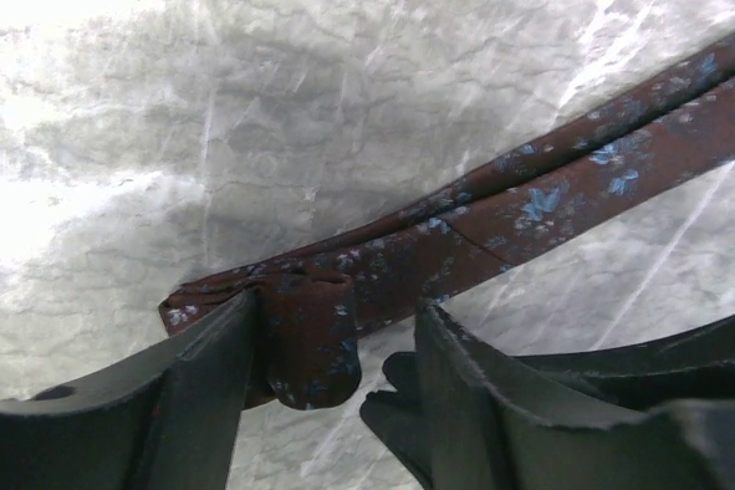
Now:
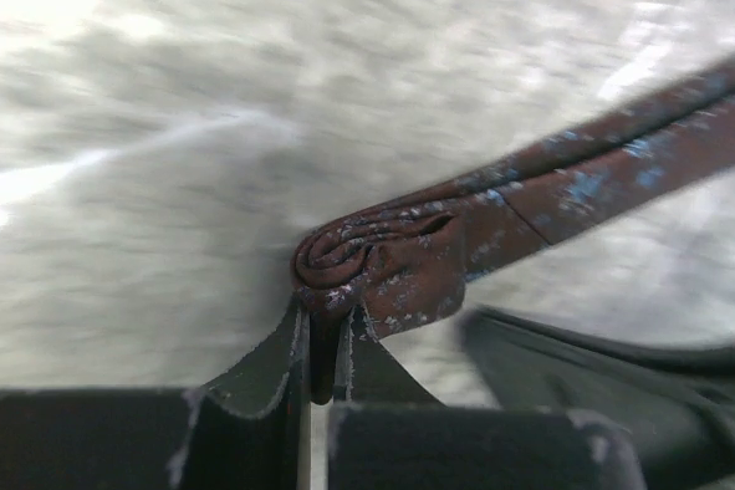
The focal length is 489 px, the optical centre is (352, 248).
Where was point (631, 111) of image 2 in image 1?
[599, 113]
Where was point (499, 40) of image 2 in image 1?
[420, 62]
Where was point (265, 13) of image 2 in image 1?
[148, 77]
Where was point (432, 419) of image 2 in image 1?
on the gripper
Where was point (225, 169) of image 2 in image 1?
[133, 231]
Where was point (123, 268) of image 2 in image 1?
[47, 330]
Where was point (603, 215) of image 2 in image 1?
[569, 229]
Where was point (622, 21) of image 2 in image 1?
[573, 19]
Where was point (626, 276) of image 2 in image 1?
[613, 283]
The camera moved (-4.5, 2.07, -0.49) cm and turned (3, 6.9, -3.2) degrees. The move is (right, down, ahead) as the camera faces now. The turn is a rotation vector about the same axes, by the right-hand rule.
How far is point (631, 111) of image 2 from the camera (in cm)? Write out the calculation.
In image 1: (599, 113)
Lens distortion: small
Without the rotation = (599, 113) rotated by (-3, -6.9, 3.2) degrees = (532, 158)
Shift in x = 532 - 631 = -99 px
Pixels from centre = 532 - 352 = 180 px
Depth = (focal length * move right - pixels from centre * move ahead) / shift = (489 * (-4.5) - 180 * (-0.49)) / (-99) = (-2200.5 - (-88.2)) / (-99) = -2112.3 / (-99) = 21.3 cm
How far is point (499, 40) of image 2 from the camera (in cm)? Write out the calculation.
In image 1: (420, 62)
Lens distortion: small
Without the rotation = (420, 62) rotated by (-3, -6.9, 3.2) degrees = (369, 95)
Shift in x = 369 - 499 = -130 px
Pixels from centre = 369 - 352 = 17 px
Depth = (focal length * move right - pixels from centre * move ahead) / shift = (489 * (-4.5) - 17 * (-0.49)) / (-130) = (-2200.5 - (-8.33)) / (-130) = -2192.17 / (-130) = 16.9 cm
